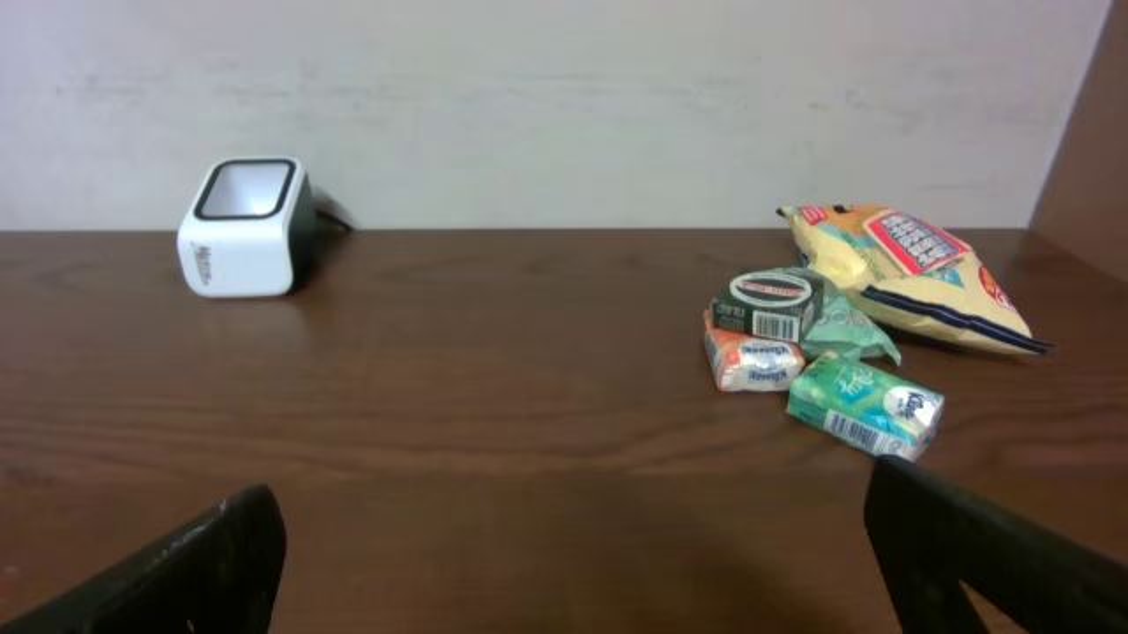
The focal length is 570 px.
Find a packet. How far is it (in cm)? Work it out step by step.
Location: (871, 407)
Edges: (849, 443), (879, 369)
Size in the image = sqrt((879 - 849)^2 + (443 - 369)^2) = 80 px
Actual size: about 5.0 cm
Depth = focal length * actual size / size in the image = 570 * 5.0 / 80 = 35.6 cm
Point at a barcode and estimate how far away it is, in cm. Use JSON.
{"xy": [778, 326], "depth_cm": 38.5}
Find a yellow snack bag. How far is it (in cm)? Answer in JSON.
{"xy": [913, 279], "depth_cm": 39.4}
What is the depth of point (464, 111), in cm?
55.8
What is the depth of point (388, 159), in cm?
58.0
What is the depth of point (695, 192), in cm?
61.1
